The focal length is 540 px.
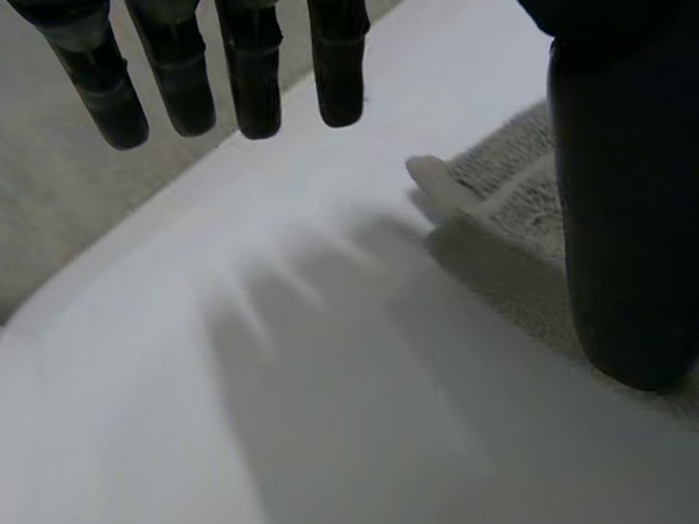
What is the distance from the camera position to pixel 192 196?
0.437 metres

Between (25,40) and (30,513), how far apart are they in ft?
1.263

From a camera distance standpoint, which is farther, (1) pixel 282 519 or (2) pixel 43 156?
(2) pixel 43 156

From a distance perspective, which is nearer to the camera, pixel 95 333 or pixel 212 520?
pixel 212 520

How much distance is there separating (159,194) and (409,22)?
0.901 feet

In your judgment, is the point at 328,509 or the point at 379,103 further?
the point at 379,103

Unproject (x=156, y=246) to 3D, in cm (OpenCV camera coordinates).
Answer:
(-14.0, -1.1, 39.1)

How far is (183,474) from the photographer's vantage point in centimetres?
18.9

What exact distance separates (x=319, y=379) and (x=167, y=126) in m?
0.396

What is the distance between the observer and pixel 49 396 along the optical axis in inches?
11.95

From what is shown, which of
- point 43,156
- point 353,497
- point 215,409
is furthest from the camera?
point 43,156

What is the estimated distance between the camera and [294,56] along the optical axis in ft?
1.739

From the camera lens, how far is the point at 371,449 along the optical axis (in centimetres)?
15.4

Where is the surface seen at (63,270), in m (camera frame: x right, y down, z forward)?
(-0.268, 0.008, 0.502)

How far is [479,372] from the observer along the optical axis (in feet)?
0.508

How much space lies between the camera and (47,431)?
27.3 cm

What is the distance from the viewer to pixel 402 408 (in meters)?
0.159

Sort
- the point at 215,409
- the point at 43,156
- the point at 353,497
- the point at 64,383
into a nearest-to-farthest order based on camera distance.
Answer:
the point at 353,497 < the point at 215,409 < the point at 64,383 < the point at 43,156

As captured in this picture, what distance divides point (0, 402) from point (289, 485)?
27.5 cm

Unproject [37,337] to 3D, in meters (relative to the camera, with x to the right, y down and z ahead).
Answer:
(-0.231, 0.056, 0.395)

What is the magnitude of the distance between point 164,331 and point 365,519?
0.575 ft

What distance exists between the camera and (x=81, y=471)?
8.95 inches

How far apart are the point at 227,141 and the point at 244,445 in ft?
1.261
